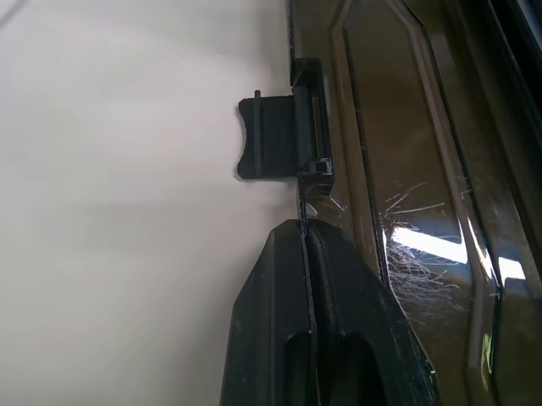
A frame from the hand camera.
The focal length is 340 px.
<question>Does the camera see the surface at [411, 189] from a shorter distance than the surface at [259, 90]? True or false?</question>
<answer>true</answer>
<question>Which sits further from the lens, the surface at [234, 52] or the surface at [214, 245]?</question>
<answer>the surface at [234, 52]</answer>
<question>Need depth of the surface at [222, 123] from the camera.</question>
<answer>around 12.5 cm</answer>
